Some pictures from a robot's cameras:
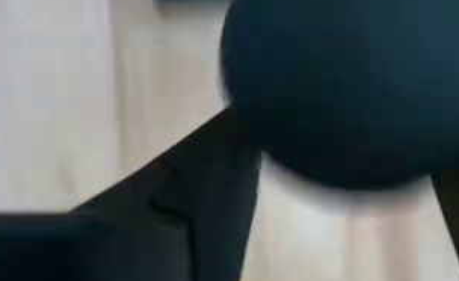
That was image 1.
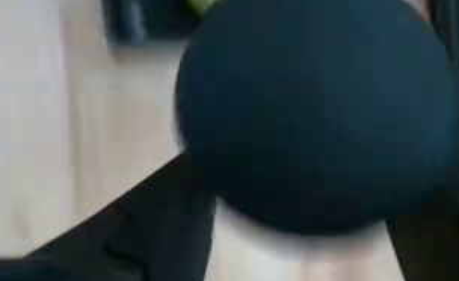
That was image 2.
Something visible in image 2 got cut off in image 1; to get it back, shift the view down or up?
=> up
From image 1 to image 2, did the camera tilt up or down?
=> up
